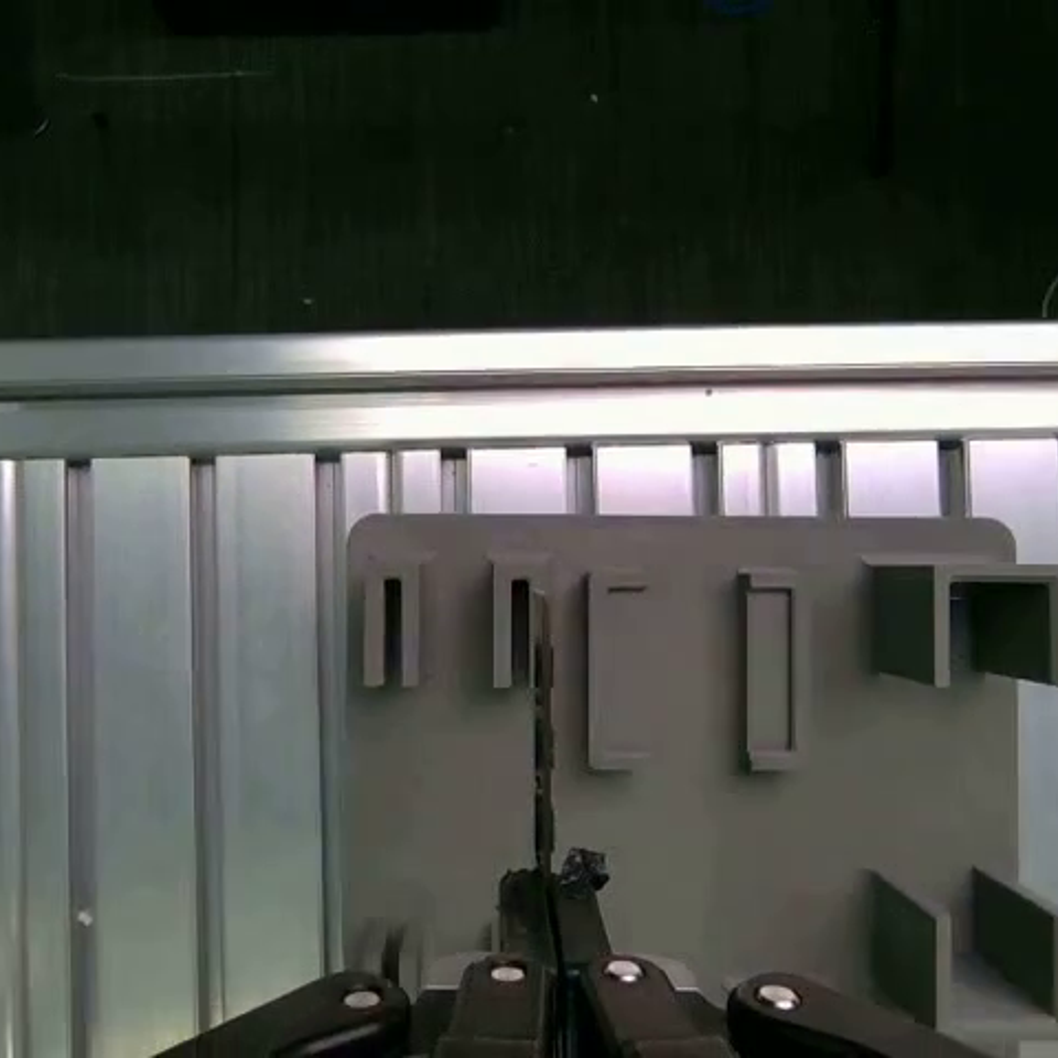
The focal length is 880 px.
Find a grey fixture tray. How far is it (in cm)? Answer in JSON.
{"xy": [787, 688], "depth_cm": 25.9}
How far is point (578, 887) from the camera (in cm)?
15.1
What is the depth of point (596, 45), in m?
1.104
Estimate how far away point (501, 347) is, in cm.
27.5
